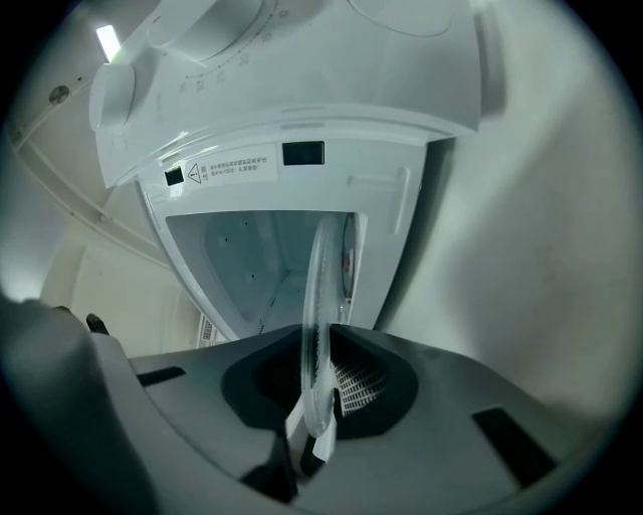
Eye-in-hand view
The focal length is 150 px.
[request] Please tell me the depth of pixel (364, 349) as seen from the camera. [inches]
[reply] 2.8
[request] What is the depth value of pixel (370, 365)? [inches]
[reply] 2.7
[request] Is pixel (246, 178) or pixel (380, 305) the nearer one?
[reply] pixel (246, 178)
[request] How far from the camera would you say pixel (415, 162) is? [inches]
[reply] 2.6
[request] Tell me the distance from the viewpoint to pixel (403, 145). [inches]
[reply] 2.4
